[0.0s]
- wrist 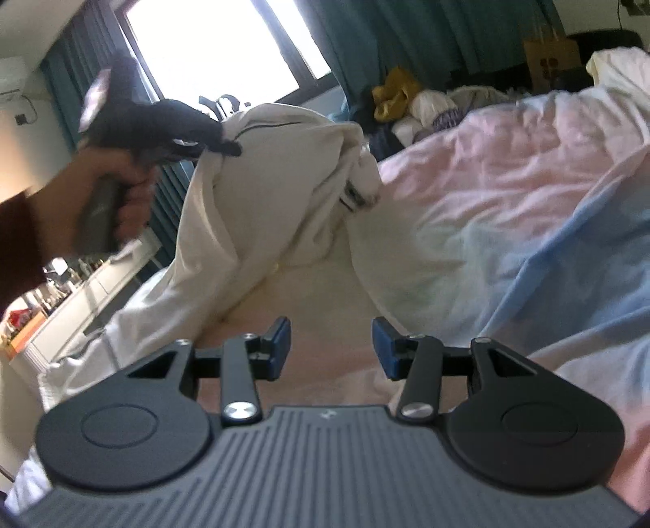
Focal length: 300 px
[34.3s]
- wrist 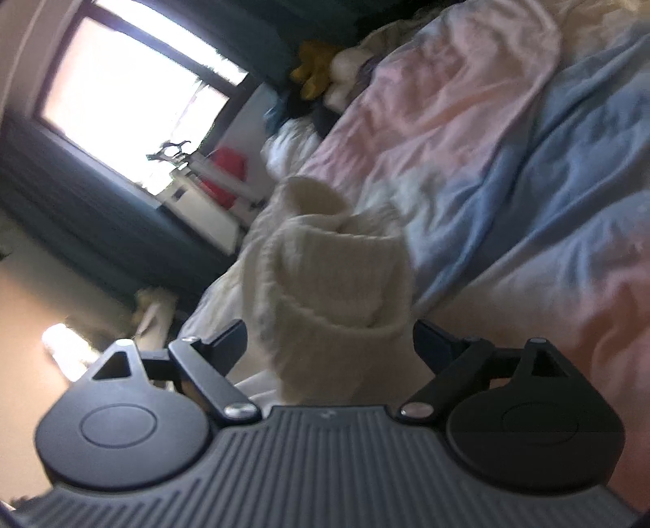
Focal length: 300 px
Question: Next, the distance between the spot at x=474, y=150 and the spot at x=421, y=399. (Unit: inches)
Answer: 11.0 in.

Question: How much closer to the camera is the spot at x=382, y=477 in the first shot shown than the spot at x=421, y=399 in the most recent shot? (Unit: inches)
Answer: 0.9 in.

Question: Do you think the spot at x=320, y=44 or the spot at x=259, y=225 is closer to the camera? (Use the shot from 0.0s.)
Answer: The spot at x=259, y=225.

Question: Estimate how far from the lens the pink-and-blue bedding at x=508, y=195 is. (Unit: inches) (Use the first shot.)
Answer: 12.1 in.

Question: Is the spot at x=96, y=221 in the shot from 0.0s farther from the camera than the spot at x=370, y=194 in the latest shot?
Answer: No.

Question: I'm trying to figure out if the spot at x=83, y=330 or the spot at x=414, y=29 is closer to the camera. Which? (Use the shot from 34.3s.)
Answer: The spot at x=414, y=29.

